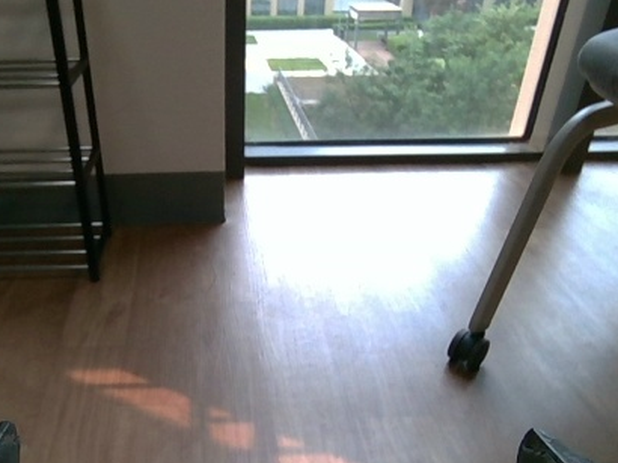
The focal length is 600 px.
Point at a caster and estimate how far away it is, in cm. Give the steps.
Pixel: (469, 346)
Opposite edges: (459, 367), (476, 333)
Span in the image = √((476 - 459)² + (367 - 333)²) = 38 px
Actual span ≈ 5.7 cm
Depth = focal length × actual span / span in the image = 600 × 5.7 / 38 = 90.0 cm
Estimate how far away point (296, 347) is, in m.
0.946
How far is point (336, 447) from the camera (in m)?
0.767
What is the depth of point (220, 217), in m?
1.341
